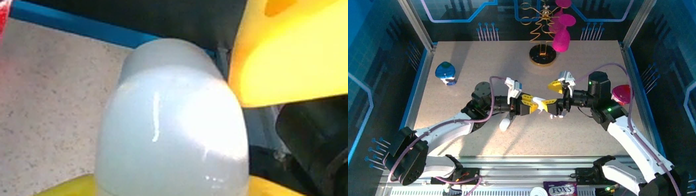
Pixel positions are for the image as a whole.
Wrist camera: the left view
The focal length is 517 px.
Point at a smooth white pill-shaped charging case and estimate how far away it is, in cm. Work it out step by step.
Location: (171, 160)
Edges: (97, 189), (246, 189)
Span in pixels = 246 - 97 = 149 px
Physical span ≈ 1.9 cm
Distance = focal length * physical span / span in pixels = 517 * 1.9 / 149 = 6.6 cm
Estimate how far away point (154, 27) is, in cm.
73.1
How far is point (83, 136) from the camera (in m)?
0.500
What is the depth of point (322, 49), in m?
0.098
